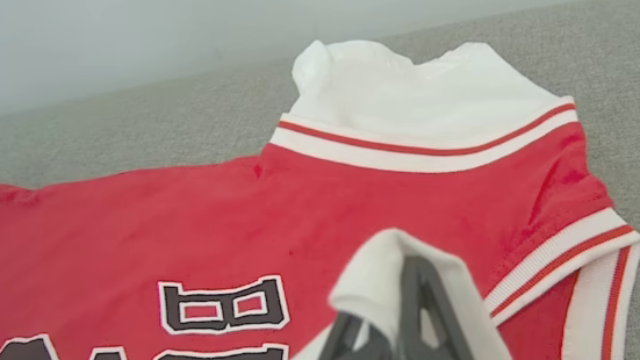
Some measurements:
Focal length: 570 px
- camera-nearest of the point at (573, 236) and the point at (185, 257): The point at (573, 236)
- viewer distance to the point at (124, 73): 65 centimeters
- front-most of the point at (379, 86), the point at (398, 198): The point at (398, 198)
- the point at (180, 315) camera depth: 27 centimeters
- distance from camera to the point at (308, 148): 30 centimeters
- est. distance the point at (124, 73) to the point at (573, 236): 55 centimeters
